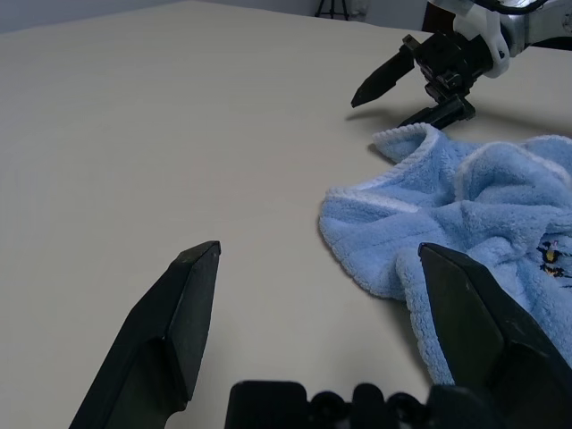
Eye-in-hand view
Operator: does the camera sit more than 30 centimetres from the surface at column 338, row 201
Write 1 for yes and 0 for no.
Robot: 0
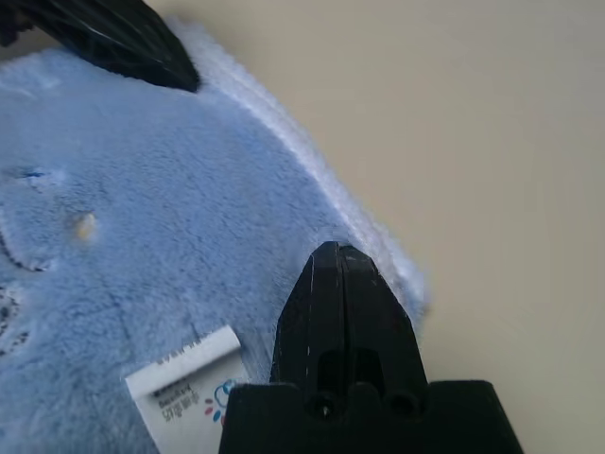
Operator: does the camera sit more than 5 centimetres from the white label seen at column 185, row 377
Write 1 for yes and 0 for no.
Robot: 1
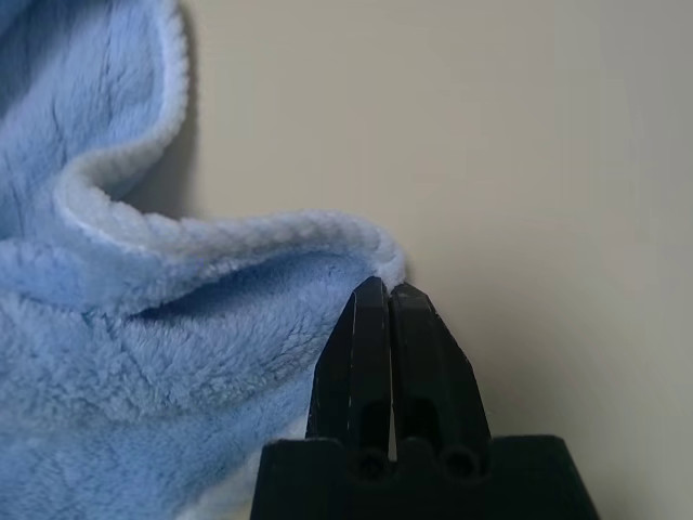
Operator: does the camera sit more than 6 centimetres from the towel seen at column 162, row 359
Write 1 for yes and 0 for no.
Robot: 1
